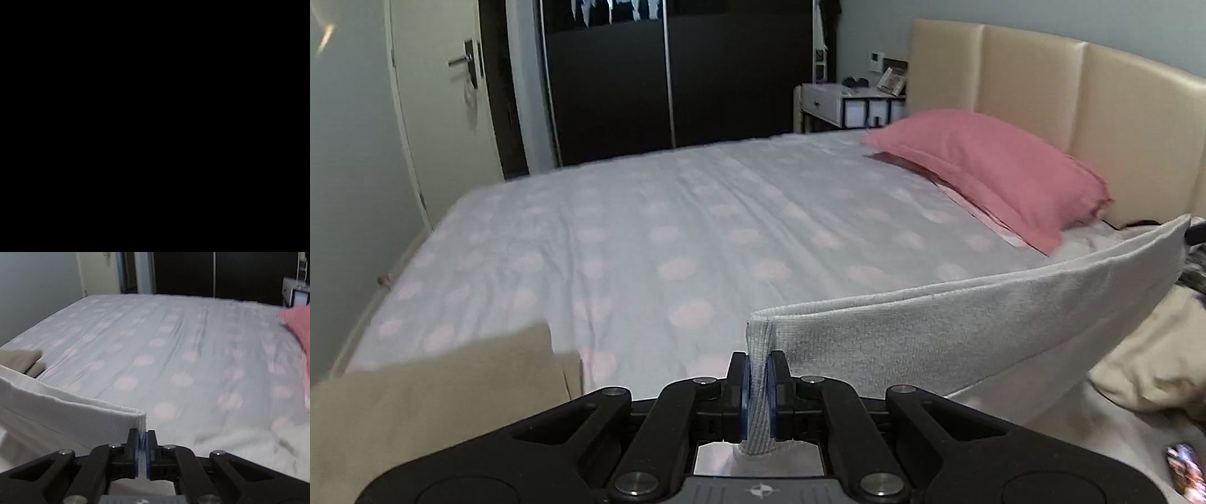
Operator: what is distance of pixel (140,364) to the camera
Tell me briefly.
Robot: It's 0.85 m away.
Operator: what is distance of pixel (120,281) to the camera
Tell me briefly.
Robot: It's 2.29 m away.
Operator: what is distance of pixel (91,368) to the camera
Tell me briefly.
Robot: It's 0.84 m away.
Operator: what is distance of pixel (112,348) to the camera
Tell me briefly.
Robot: It's 0.97 m away.
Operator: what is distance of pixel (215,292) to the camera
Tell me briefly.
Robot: It's 2.25 m away.
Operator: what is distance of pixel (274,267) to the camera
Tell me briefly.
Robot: It's 1.85 m away.
